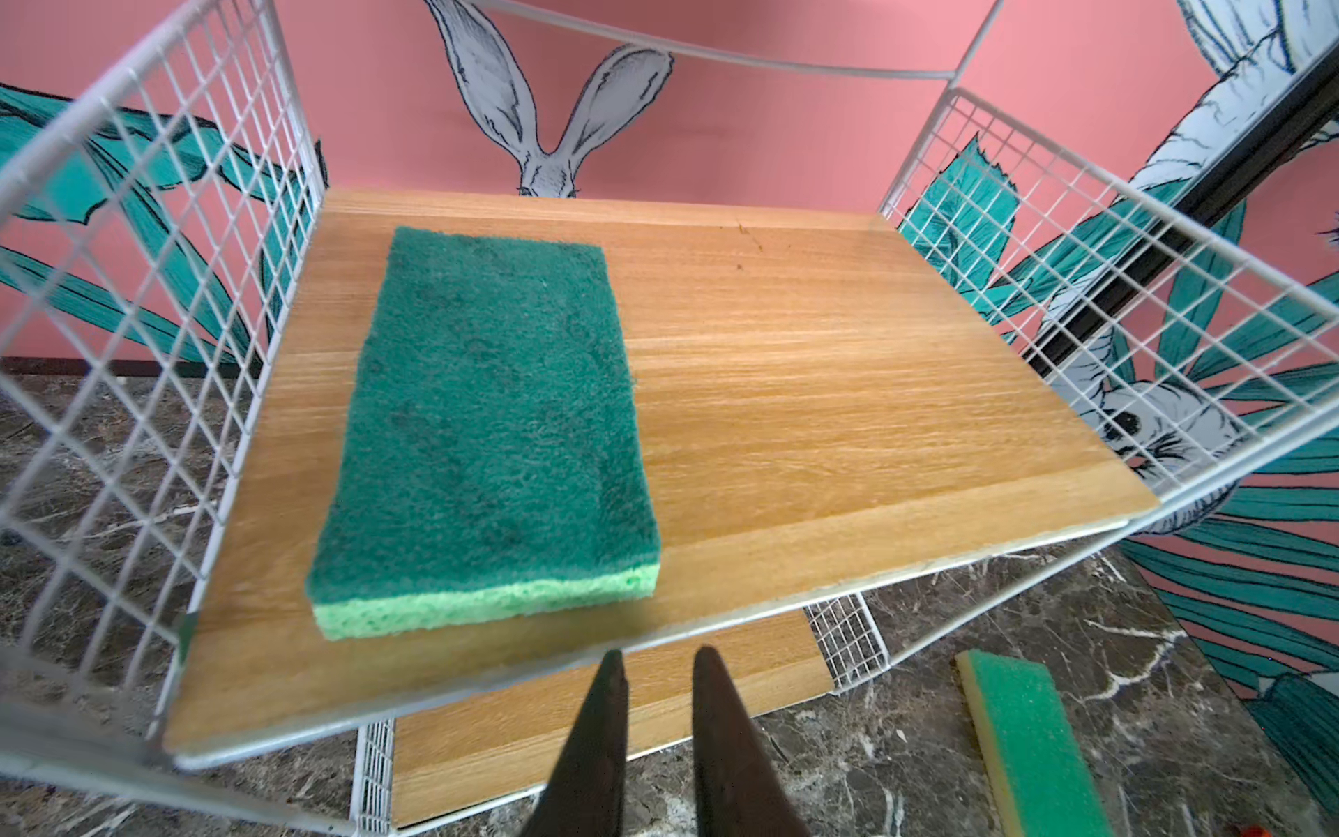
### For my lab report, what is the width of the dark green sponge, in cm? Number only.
6.8

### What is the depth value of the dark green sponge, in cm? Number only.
11.6

